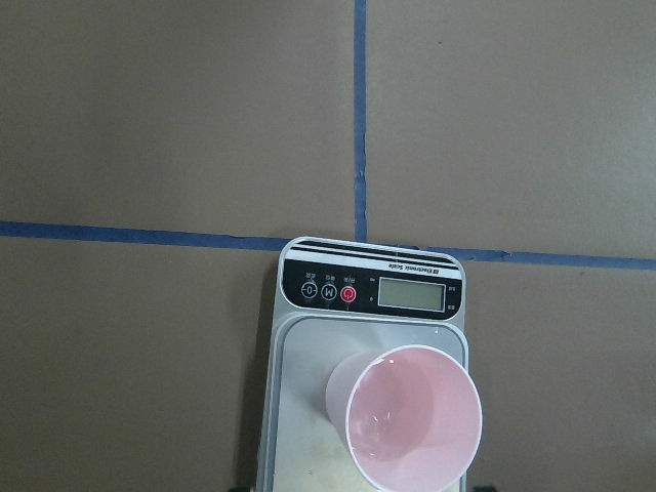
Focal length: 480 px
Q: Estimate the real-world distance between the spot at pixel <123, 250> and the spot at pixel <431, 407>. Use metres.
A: roughly 0.230 metres
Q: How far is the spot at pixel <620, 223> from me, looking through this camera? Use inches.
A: roughly 17.5 inches
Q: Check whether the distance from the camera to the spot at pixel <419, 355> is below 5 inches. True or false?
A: false
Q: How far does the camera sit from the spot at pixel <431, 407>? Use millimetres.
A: roughly 295 millimetres
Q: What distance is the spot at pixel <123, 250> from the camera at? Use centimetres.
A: roughly 33.2 centimetres
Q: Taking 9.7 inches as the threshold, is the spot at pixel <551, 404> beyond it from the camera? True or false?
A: true
